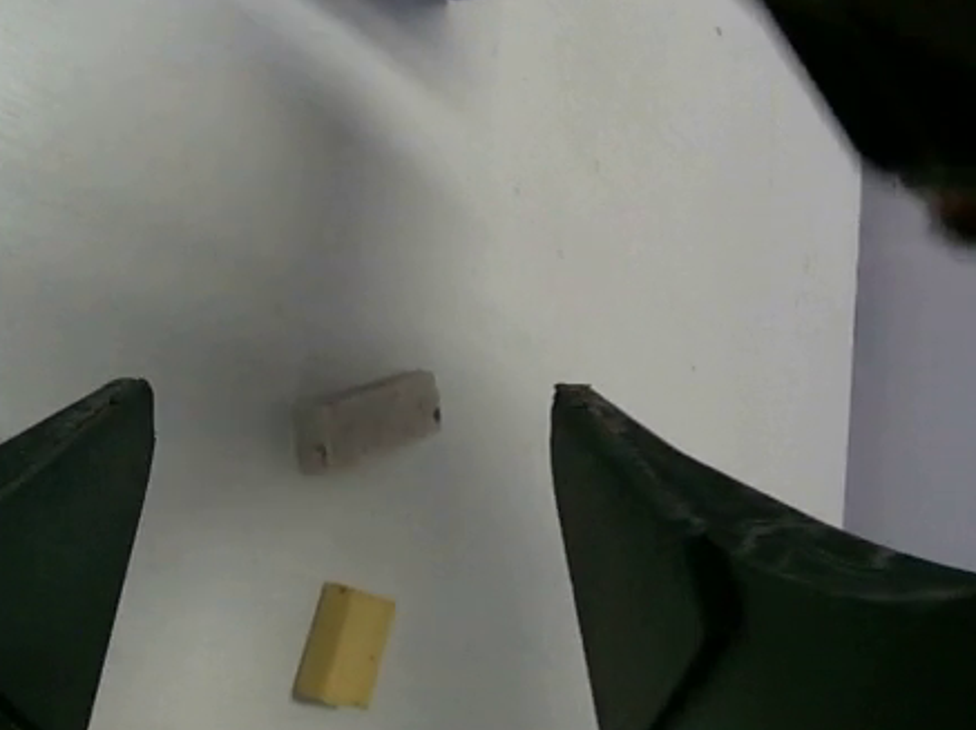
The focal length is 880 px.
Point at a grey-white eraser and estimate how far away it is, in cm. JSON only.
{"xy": [369, 420], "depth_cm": 26.3}
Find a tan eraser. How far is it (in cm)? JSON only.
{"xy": [342, 646], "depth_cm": 25.2}
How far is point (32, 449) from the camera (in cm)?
11.0
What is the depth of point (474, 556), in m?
0.322
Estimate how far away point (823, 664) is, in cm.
5.9
